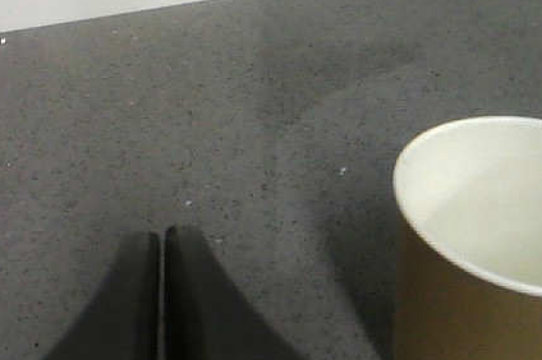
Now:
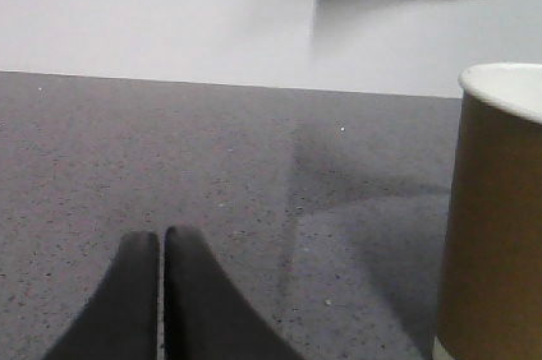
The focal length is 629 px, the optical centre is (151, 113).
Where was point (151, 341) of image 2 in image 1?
on the gripper
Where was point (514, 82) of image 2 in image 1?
[456, 147]
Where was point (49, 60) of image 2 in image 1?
out of view
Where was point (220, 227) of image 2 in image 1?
hidden
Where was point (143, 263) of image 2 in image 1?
on the gripper
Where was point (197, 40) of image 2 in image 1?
out of view
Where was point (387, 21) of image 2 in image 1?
out of view
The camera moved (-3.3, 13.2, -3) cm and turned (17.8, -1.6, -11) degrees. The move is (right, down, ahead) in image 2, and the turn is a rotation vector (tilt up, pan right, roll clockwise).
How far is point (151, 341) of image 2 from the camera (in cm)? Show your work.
In image 1: it moves with the camera, so can't triangulate
Depth by eye ≈ 8.2 cm
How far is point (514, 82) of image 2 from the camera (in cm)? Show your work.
In image 1: (456, 147)
Lens distortion: small
With the camera's turn undone = (456, 147) rotated by (-17.8, 1.6, 11) degrees = (472, 422)
Parallax in y = 422 - 82 = 340 px
Pixels from centre = 422 - 113 = 309 px
Depth = (focal length * move down - pixels from centre * move ahead) / parallax = (629 * 13.2 - 309 * (-3)) / 340 = (8302.8 - (-927)) / 340 = 9229.8 / 340 = 27.1 cm
